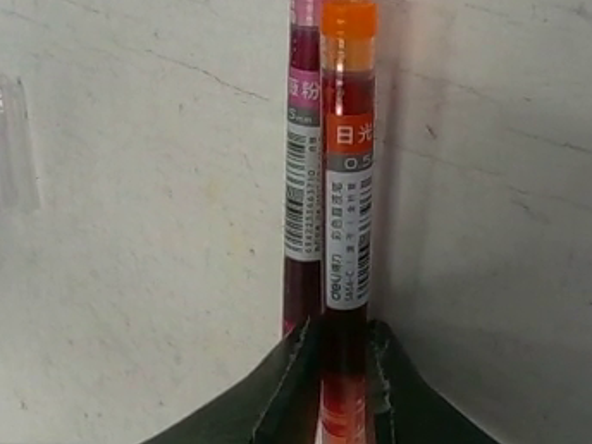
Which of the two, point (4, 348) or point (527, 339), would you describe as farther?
point (4, 348)

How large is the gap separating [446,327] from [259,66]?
0.221ft

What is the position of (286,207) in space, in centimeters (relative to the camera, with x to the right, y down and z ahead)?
(-0.2, -0.3, 14.0)

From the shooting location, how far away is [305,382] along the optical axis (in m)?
0.117

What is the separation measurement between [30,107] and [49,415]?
0.472 feet

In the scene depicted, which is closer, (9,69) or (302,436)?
(302,436)

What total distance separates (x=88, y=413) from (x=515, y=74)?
221mm

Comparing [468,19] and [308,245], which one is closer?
[468,19]

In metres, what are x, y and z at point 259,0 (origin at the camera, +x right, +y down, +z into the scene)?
(-0.007, -0.044, 0.140)

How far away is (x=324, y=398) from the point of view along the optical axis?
5.89 inches

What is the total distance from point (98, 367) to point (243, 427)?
17.2cm

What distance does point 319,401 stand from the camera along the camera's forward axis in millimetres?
149

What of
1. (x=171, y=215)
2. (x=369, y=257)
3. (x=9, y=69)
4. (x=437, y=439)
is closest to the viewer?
(x=437, y=439)

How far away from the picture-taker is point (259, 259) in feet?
0.546

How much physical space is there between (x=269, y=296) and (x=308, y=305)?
0.080 feet

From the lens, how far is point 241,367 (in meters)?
0.187

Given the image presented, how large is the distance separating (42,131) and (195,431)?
0.503ft

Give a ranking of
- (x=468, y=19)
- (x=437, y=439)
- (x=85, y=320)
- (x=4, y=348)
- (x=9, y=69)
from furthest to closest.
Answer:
(x=4, y=348), (x=85, y=320), (x=9, y=69), (x=468, y=19), (x=437, y=439)

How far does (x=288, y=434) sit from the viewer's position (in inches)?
3.70

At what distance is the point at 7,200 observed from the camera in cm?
24.8

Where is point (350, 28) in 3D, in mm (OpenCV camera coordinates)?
(9, -32, 113)

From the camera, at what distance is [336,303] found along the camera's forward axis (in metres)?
0.136

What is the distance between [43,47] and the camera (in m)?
0.199
